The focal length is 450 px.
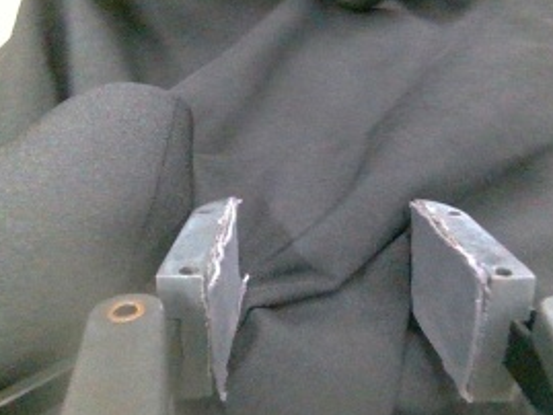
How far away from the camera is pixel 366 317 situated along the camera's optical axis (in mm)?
110

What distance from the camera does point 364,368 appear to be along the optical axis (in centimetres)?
10.0

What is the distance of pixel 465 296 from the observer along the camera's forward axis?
7.7cm

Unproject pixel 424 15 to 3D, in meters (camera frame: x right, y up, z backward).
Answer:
(0.056, 0.072, -0.166)

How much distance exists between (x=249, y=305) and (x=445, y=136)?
74 millimetres

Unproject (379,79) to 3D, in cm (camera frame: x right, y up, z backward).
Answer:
(3.7, 4.6, -16.0)

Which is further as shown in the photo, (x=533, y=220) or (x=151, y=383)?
(x=533, y=220)

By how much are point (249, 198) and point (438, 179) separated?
0.192ft

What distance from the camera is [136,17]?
184 mm

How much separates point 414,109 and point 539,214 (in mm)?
48

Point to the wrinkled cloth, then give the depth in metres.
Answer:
[364, 97], 0.157 metres

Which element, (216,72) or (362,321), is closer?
(362,321)

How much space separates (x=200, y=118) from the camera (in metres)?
0.17

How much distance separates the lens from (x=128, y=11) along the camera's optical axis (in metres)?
0.18

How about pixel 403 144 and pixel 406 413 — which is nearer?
pixel 406 413

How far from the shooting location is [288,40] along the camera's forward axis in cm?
17.2

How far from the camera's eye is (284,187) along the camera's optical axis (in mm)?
143

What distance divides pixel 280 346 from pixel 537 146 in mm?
92
